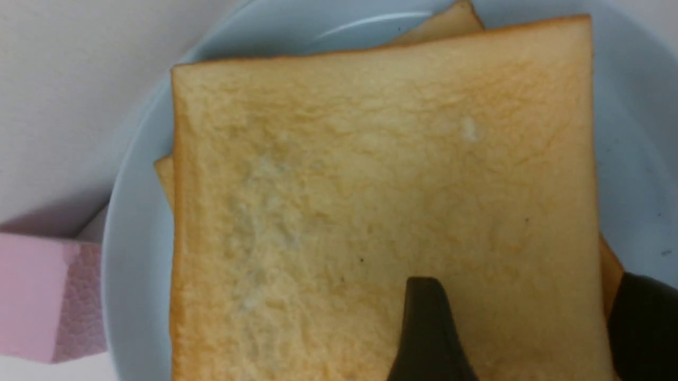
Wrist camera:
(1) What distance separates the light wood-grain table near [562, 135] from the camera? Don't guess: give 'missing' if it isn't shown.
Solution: missing
(2) Let me know the depth of the spot at [235, 89].
Solution: Around 14.4 centimeters.
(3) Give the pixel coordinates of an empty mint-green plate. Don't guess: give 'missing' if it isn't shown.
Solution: missing
(4) Point to the top toast slice, then give the depth in centimetres. Don't guess: give 'missing' if it isn't shown.
Solution: [371, 185], 12.8 centimeters
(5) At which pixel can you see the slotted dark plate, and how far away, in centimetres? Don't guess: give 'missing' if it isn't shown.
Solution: missing
